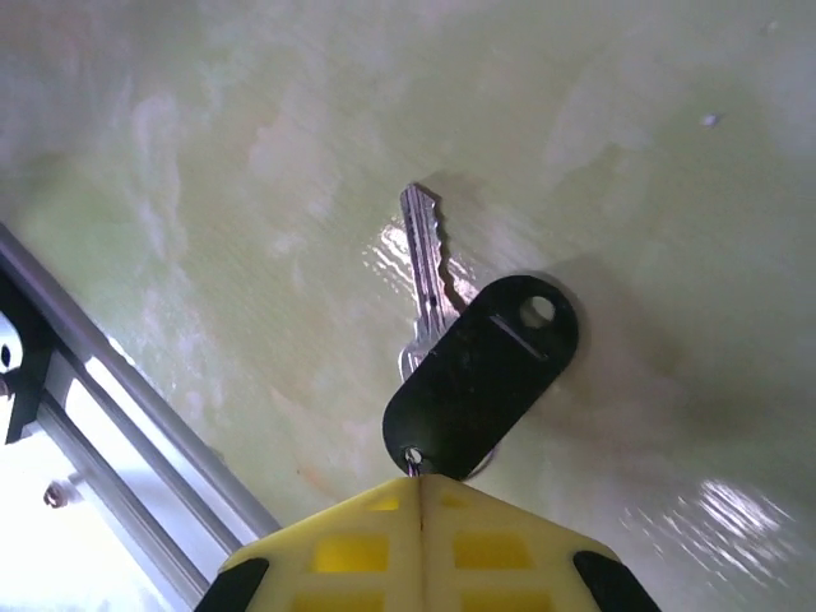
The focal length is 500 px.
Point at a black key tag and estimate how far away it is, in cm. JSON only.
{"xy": [508, 347], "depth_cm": 9.7}
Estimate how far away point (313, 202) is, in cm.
11.8
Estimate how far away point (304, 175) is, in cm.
11.7
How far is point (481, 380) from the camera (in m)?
0.100
